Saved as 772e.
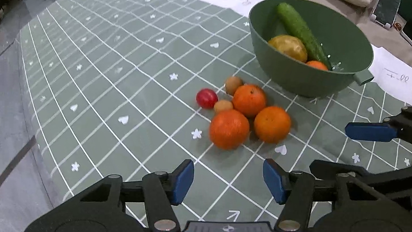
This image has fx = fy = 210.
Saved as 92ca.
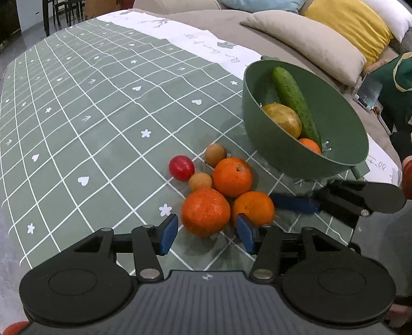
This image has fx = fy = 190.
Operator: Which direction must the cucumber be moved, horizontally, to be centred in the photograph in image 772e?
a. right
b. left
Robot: b
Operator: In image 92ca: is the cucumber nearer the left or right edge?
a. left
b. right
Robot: b
